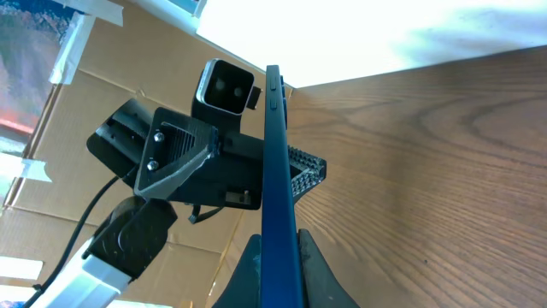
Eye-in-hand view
**Question:** Depth to pixel (245, 202), please. Answer in a sentence.
**Answer:** Seen from the camera, pixel (245, 202) lies at a depth of 26.1 cm.

**Question:** Please report the distance between the lens and pixel (494, 257). Answer in a sentence.
**Answer:** The depth of pixel (494, 257) is 30.0 cm.

**Question:** Pixel (99, 16) — depth? Answer in a sentence.
**Answer:** The image puts pixel (99, 16) at a depth of 69.3 cm.

**Question:** Find the depth of pixel (532, 203). Answer in a sentence.
**Answer:** Seen from the camera, pixel (532, 203) lies at a depth of 28.9 cm.

**Question:** How far is pixel (342, 141) from where the picture was taken? Answer in a sentence.
**Answer:** Pixel (342, 141) sits 60.7 cm from the camera.

**Question:** What depth does the camera see pixel (461, 53) at? Answer in a sentence.
**Answer:** Pixel (461, 53) is at a depth of 41.4 cm.

